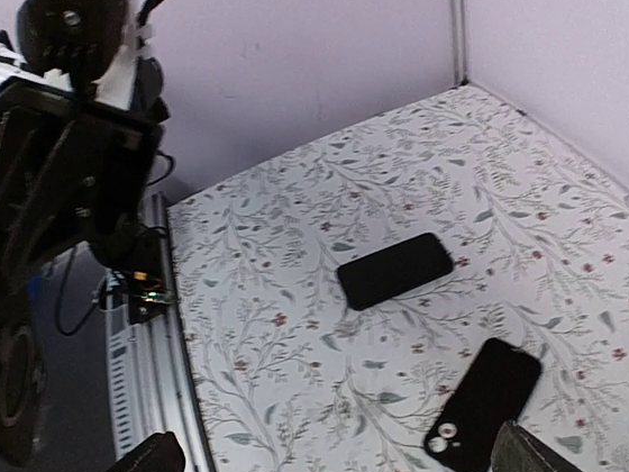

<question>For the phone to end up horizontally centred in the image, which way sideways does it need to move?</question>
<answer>left</answer>
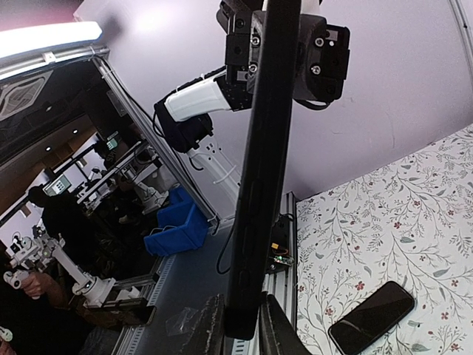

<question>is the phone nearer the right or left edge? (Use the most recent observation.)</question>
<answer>right</answer>
